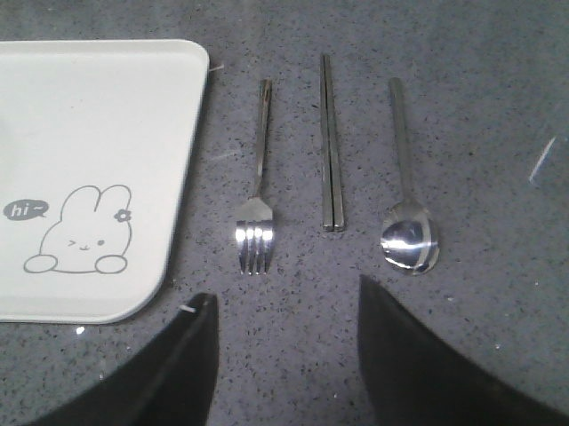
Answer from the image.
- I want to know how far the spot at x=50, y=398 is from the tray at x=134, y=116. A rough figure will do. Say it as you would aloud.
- Two hundred sixteen millimetres.
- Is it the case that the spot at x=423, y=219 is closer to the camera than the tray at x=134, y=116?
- Yes.
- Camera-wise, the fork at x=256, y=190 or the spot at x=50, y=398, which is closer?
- The spot at x=50, y=398.
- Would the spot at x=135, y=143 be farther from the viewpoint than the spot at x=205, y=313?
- Yes.
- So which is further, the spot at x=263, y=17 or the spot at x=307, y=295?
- The spot at x=263, y=17.
